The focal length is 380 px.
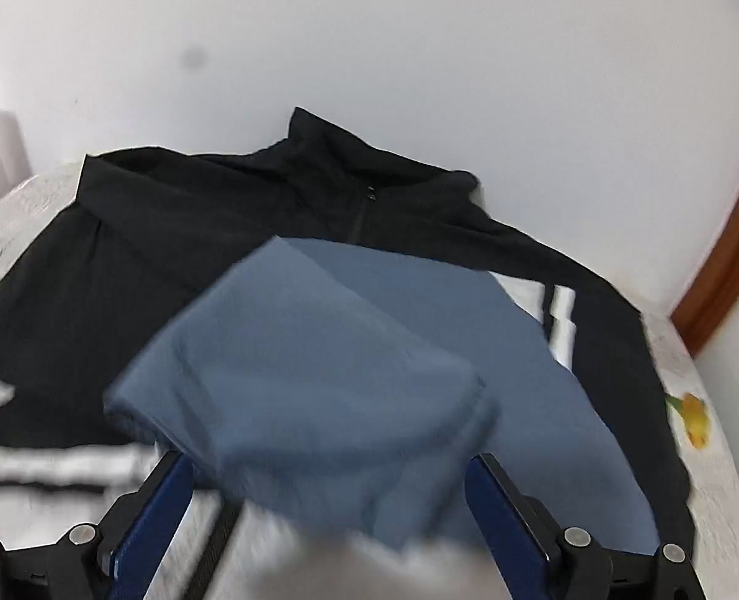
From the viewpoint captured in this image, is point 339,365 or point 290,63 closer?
point 339,365

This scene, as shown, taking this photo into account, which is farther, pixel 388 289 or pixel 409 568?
pixel 388 289

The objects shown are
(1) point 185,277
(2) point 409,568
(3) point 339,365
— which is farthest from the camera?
(1) point 185,277

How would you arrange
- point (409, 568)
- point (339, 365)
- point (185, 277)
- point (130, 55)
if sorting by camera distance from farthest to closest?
point (130, 55) → point (185, 277) → point (339, 365) → point (409, 568)

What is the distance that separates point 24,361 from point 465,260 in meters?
0.349

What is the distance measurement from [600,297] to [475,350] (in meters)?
0.199

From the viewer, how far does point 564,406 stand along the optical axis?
0.675ft

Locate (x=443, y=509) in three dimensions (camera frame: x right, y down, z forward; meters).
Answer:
(0.036, 0.095, 0.157)

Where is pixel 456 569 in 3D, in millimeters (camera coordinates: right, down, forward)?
(44, 122, 142)

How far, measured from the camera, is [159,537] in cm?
6.8

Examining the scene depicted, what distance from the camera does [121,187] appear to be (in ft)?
0.906

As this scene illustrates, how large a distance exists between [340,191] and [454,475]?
0.954ft

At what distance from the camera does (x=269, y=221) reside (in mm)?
322

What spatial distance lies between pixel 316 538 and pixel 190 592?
61mm

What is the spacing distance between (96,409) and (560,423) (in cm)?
25.7

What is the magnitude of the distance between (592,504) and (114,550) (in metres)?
0.208

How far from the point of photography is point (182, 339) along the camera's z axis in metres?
0.176

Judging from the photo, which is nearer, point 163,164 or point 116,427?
point 116,427

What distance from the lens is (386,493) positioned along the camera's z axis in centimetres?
15.5

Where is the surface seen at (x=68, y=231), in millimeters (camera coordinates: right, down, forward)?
(-246, -68, 245)

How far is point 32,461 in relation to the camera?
121mm

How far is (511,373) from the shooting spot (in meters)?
0.220

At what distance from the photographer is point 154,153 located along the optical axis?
1.080 feet
